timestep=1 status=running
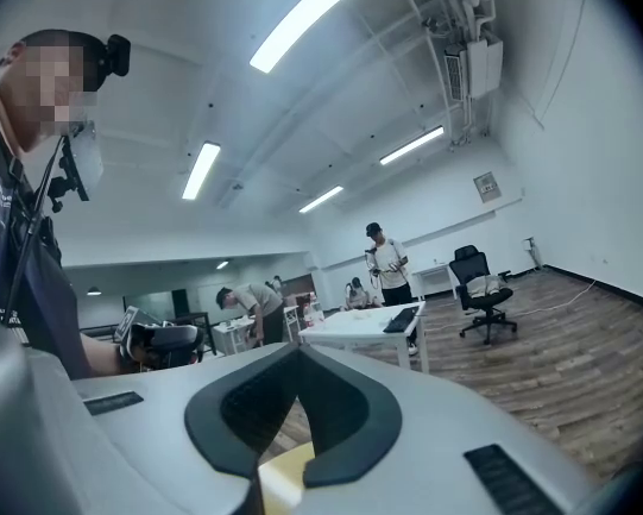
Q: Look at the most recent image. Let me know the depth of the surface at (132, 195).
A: Looks like 8.5 feet.
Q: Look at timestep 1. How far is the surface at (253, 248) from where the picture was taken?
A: That's 16.2 feet.
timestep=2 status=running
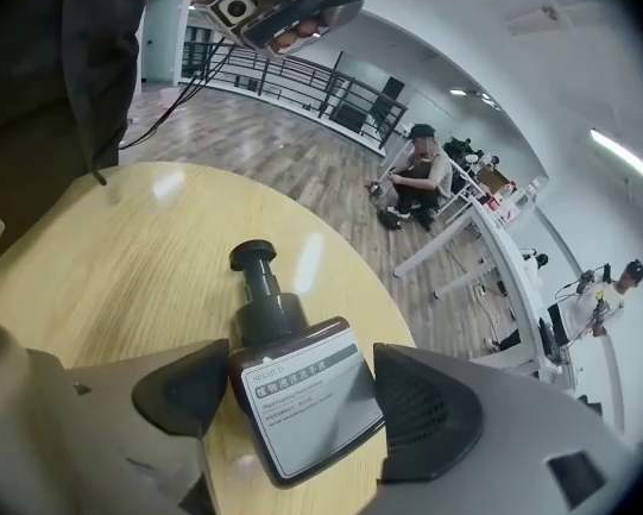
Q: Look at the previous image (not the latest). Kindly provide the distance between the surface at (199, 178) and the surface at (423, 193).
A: 16.7 feet or so.
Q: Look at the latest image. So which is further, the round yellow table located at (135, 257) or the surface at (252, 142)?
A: the surface at (252, 142)
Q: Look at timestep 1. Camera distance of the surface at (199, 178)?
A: The camera is 7.2 feet from the surface at (199, 178).
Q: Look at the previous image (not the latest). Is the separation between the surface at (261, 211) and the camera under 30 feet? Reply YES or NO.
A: YES.
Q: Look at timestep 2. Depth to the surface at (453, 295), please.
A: Approximately 6.2 feet.
